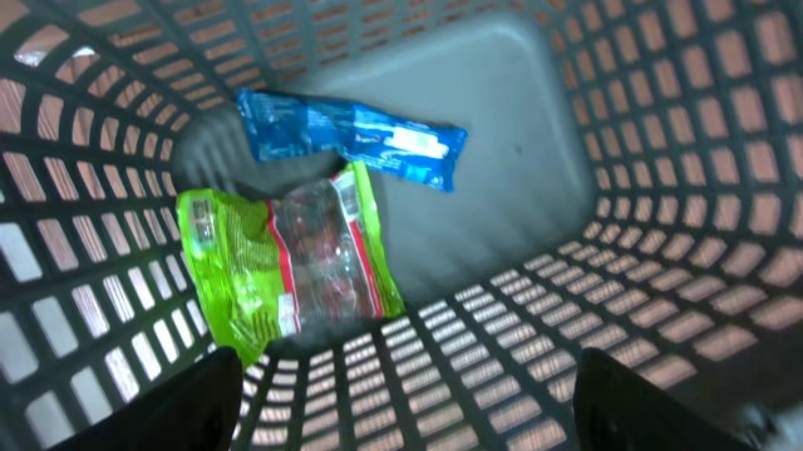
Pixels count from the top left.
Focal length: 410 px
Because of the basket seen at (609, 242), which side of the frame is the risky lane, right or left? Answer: right
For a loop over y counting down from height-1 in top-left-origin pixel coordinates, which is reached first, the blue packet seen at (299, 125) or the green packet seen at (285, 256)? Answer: the green packet
